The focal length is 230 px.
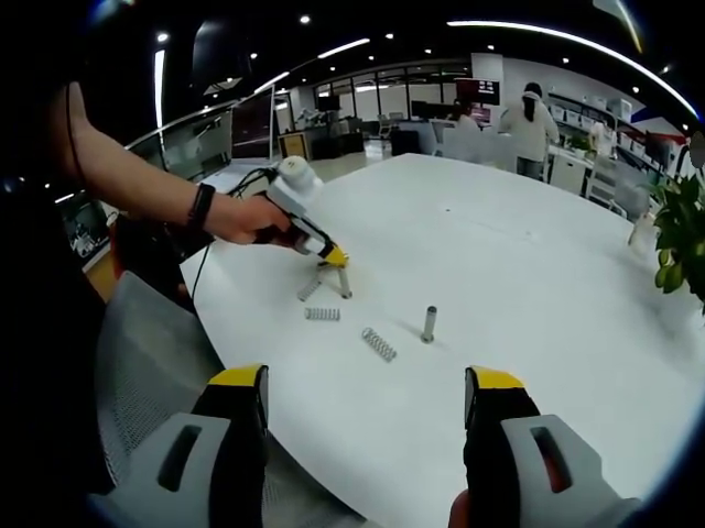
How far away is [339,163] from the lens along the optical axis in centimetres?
430.4

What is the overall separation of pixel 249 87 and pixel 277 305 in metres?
6.671

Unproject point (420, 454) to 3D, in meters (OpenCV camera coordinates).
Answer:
(0.058, 0.185, 0.172)

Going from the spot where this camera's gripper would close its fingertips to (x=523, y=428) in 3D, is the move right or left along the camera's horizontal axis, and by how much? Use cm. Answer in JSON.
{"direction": "right", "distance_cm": 4.4}

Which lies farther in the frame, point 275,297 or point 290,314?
point 275,297

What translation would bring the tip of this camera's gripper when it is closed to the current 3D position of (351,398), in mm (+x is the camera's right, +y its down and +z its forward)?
(-15, 84, 107)

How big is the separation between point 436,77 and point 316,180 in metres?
6.105

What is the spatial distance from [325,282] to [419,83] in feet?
20.360

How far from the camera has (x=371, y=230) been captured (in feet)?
1.698

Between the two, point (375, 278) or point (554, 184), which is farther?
point (554, 184)

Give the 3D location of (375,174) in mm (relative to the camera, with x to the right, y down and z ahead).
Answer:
(53, -377, 877)

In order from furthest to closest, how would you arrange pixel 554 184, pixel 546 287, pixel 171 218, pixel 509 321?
pixel 554 184
pixel 546 287
pixel 509 321
pixel 171 218

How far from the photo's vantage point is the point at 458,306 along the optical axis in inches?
12.60

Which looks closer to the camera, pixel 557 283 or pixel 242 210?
pixel 242 210

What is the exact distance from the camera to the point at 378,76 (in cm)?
444.7

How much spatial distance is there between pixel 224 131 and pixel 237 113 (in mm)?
5646

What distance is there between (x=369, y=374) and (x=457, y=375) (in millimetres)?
105

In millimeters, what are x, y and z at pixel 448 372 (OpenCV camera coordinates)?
(103, 122, 243)

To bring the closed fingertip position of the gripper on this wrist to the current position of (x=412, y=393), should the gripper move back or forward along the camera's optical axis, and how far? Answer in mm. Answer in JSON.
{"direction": "forward", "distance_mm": 104}

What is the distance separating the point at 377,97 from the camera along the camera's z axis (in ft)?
15.672

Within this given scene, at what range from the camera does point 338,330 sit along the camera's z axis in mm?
312

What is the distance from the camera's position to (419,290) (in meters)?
0.355

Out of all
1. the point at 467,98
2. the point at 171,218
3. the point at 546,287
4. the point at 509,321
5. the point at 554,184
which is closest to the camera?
the point at 171,218

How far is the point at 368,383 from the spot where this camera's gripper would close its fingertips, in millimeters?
140

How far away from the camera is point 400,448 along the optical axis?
18.1 cm

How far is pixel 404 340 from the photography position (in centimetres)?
28.8

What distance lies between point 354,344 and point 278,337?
0.368 ft
